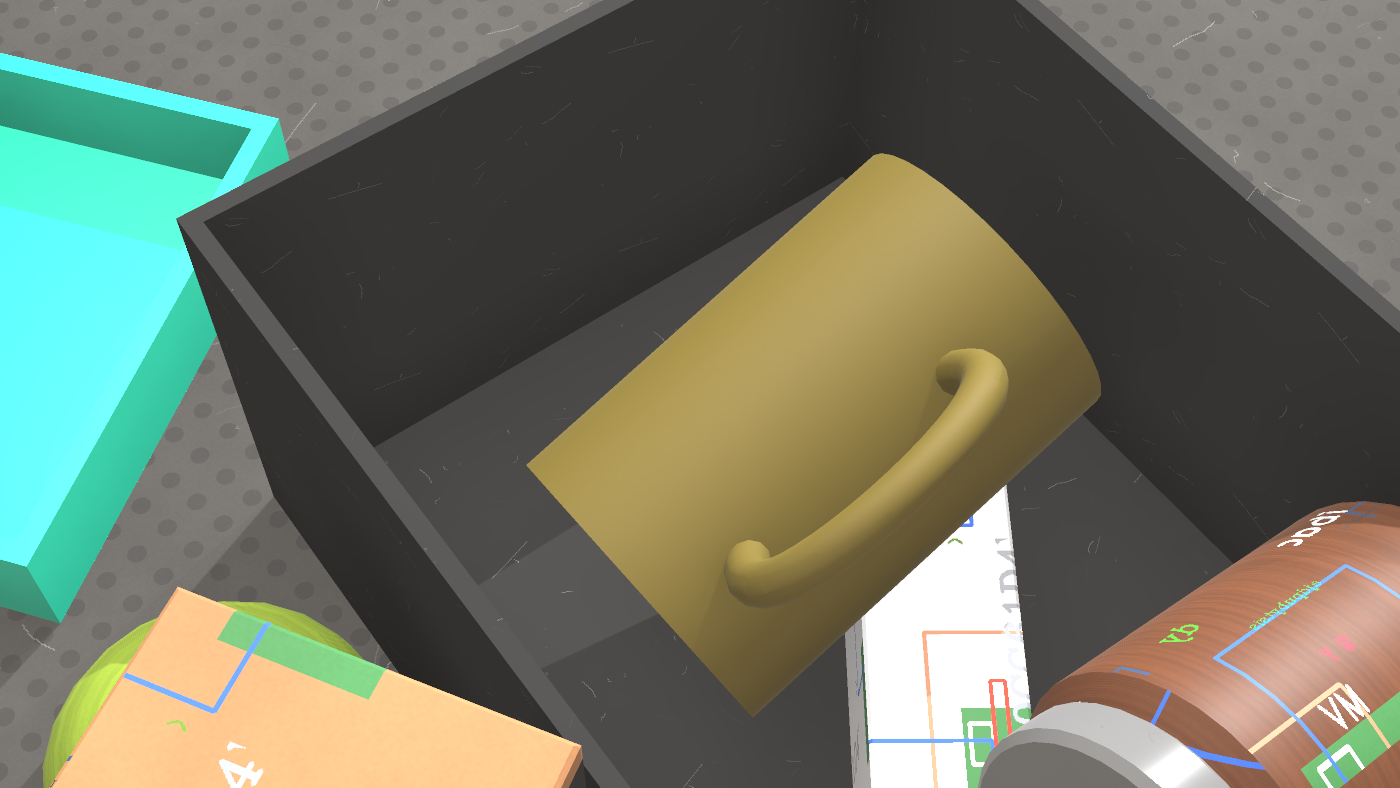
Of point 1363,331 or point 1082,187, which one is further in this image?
point 1082,187

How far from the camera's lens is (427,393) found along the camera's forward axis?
1.715 feet

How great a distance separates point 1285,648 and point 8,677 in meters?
0.32

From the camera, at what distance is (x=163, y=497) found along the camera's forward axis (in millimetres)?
519

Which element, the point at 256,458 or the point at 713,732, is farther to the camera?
the point at 256,458

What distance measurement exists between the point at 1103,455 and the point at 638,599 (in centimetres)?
13.5

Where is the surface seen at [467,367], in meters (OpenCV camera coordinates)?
(-0.064, -0.007, 0.526)

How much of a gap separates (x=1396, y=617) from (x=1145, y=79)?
269mm

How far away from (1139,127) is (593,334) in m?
0.17

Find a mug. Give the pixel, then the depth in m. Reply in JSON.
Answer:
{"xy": [823, 425], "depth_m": 0.410}

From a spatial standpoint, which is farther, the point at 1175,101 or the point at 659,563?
the point at 1175,101

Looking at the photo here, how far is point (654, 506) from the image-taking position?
0.41m

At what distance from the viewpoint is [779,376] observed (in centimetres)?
41.4

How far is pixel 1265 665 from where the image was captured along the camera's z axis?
14.52 inches

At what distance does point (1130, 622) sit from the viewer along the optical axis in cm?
49.6

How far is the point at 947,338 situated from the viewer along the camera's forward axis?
1.355 feet

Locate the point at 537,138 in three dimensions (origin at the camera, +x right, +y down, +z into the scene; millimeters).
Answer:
(-40, -64, 473)

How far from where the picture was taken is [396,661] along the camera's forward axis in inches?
19.03
